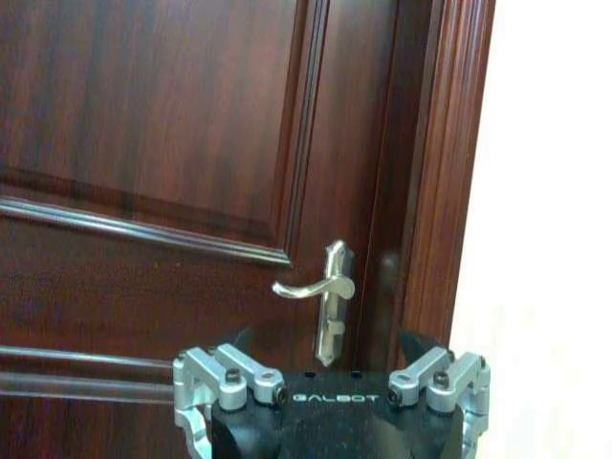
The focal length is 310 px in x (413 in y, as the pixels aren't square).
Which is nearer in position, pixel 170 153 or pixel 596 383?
pixel 170 153

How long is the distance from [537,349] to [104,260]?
2.099 feet

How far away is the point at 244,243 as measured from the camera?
46.7cm

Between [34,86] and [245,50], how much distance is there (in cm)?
27.0

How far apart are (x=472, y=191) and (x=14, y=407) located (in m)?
0.650

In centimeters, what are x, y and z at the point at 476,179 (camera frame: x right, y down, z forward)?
(23.2, -5.5, 44.2)

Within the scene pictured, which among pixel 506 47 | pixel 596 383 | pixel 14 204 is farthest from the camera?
pixel 596 383

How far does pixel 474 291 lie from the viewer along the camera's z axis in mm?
449

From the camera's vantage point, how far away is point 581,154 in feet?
1.588

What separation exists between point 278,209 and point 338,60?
0.651 feet

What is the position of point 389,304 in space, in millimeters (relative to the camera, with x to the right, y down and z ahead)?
(109, 77, 441)

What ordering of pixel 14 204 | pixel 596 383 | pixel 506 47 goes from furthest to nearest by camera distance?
1. pixel 596 383
2. pixel 506 47
3. pixel 14 204

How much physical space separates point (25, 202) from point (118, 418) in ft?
0.806

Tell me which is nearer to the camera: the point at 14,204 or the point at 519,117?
the point at 14,204

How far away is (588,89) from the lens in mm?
482

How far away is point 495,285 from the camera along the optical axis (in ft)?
1.498

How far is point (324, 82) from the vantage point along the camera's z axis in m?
0.486

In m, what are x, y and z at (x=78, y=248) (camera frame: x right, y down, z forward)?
(-0.310, 0.017, 0.410)

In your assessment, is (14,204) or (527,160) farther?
(527,160)

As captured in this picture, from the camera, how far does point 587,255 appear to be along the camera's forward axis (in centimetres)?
49.5

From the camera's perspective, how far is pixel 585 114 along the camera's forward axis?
0.482 meters

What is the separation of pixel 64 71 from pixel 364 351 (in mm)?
506

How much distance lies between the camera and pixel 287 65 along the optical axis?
0.472m
